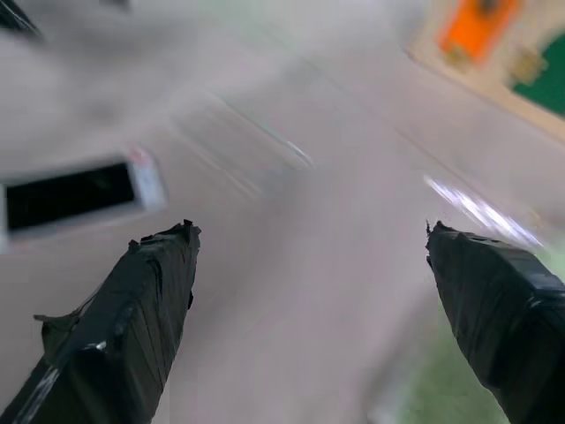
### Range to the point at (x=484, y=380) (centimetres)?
~7.4 centimetres

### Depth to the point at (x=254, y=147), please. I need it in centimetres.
~30.3 centimetres

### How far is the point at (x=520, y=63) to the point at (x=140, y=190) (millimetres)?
~388 millimetres

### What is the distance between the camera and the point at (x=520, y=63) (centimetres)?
~35.2 centimetres

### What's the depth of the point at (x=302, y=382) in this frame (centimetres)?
~20.4 centimetres

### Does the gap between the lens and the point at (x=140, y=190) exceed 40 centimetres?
no

